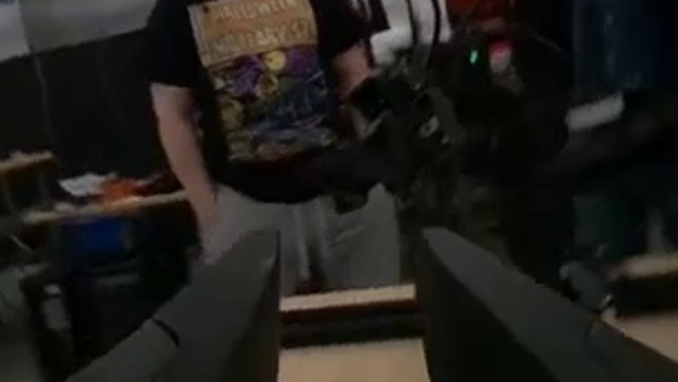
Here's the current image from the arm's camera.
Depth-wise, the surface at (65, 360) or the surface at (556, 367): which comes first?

The surface at (556, 367).

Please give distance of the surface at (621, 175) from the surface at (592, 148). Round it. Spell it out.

Seven centimetres.

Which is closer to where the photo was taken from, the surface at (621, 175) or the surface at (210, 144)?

The surface at (621, 175).

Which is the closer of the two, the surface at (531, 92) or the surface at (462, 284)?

The surface at (462, 284).

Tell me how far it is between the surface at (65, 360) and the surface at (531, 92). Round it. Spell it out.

Two hundred eighty-seven centimetres.

